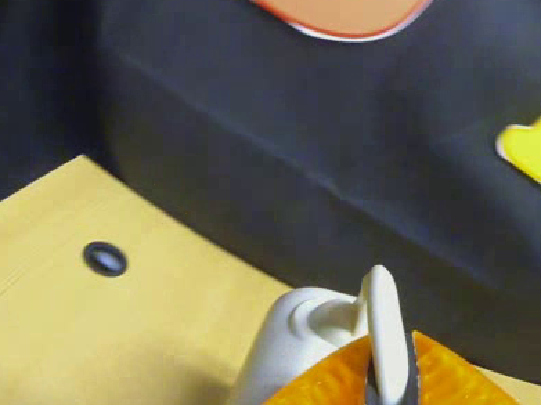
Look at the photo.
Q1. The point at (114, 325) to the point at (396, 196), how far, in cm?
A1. approximately 36cm

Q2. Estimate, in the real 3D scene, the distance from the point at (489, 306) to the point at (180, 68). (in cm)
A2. approximately 53cm

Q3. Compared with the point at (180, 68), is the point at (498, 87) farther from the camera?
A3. no

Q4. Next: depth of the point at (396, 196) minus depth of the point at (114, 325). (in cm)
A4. approximately 8cm

